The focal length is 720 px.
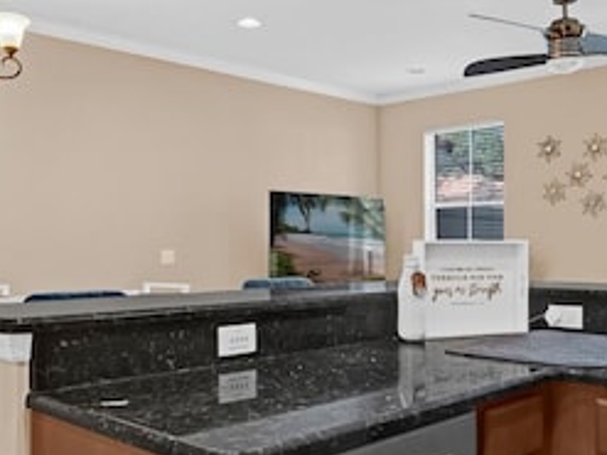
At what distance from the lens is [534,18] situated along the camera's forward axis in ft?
15.9

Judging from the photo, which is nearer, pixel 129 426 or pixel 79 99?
pixel 129 426

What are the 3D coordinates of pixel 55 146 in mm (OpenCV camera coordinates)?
(-1736, -561, 5055)

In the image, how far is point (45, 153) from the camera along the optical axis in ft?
16.4

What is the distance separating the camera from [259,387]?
1.51 meters

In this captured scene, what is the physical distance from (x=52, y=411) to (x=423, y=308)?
1180 mm

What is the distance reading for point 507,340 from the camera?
7.18 feet

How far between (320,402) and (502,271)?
1.15 metres

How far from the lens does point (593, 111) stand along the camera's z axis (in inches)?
231

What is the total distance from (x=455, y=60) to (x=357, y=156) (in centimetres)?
164

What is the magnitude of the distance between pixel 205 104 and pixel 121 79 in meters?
0.79

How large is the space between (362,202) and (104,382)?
534 cm

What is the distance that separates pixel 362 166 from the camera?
738 centimetres

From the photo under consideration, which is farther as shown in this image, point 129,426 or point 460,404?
point 460,404

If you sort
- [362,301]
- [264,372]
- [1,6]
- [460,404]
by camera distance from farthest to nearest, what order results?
[1,6] → [362,301] → [264,372] → [460,404]

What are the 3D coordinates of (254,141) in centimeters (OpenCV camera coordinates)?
(-43, -75, 637)

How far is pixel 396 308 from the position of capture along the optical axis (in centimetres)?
229

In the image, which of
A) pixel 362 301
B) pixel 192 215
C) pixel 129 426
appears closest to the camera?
pixel 129 426

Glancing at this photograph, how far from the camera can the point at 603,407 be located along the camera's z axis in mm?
1668

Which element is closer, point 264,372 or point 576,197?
point 264,372

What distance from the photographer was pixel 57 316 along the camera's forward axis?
1.49 m

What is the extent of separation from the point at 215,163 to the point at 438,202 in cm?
238

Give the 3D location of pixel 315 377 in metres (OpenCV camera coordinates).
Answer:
(0.03, 0.34, 1.63)
